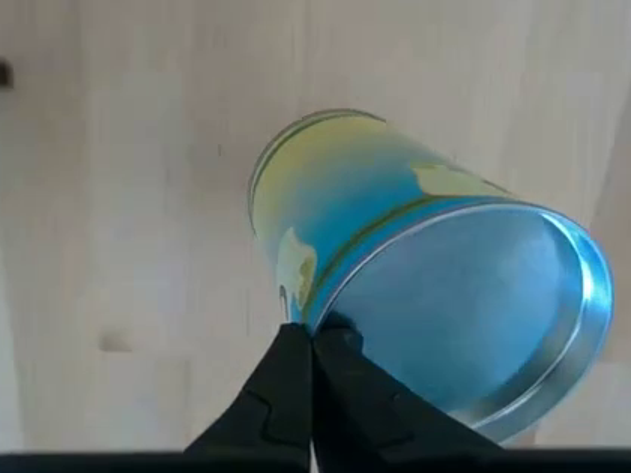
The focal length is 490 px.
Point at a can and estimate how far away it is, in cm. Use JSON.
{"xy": [415, 256], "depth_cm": 9.9}
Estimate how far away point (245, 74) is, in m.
0.213
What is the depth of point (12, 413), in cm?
27.0
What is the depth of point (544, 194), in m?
0.222
